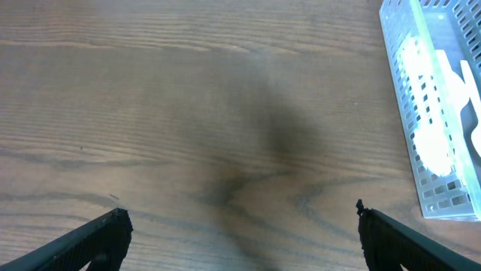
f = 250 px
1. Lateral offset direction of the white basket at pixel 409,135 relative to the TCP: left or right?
right
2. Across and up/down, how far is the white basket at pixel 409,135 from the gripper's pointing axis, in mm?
right: 200 millimeters / down: 55 millimeters
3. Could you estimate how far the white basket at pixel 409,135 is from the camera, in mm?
roughly 289 millimeters
